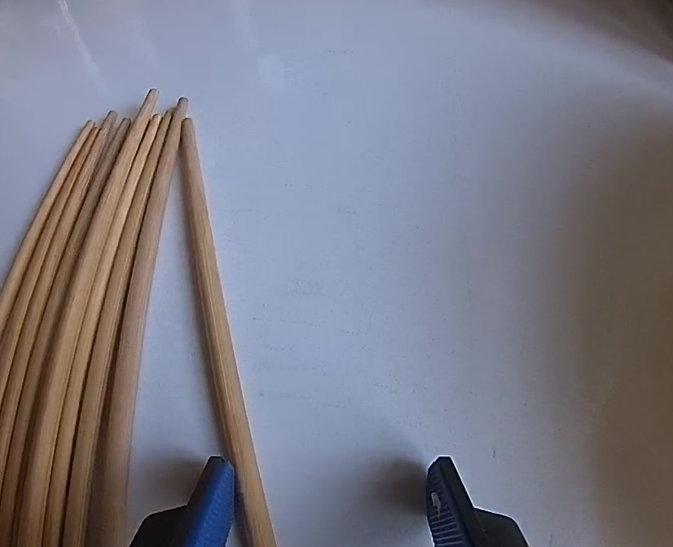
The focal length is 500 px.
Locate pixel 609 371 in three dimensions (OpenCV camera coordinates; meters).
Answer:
(0.083, 0.027, 0.134)

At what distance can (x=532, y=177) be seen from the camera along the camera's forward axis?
0.573 ft

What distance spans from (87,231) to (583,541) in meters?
0.186

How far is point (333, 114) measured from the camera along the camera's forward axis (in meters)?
0.193

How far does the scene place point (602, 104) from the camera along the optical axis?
0.202 metres

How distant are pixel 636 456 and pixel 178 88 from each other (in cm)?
22.6

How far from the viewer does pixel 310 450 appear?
0.125 metres

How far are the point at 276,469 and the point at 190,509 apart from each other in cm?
3.6

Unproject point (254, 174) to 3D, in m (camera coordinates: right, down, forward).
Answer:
(-0.029, -0.036, 0.177)

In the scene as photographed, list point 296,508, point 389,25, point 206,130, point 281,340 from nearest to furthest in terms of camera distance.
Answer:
point 296,508, point 281,340, point 206,130, point 389,25

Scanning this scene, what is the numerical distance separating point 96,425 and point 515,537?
0.370 ft

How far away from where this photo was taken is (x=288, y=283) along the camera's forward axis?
0.499 feet

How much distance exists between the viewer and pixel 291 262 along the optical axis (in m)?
0.156

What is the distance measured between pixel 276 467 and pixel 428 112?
14.5cm

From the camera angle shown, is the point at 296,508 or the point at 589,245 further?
the point at 589,245

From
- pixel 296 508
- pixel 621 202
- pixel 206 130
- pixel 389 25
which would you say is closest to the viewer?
pixel 296 508

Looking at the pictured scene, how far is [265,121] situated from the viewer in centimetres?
19.2

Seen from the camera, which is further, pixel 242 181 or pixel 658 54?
pixel 658 54

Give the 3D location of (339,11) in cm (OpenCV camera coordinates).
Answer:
(0.2, -13.9, 24.0)

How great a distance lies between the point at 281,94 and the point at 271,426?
13.7 centimetres

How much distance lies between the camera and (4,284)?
153 mm

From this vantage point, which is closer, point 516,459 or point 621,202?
point 516,459

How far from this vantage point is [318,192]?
17.1cm
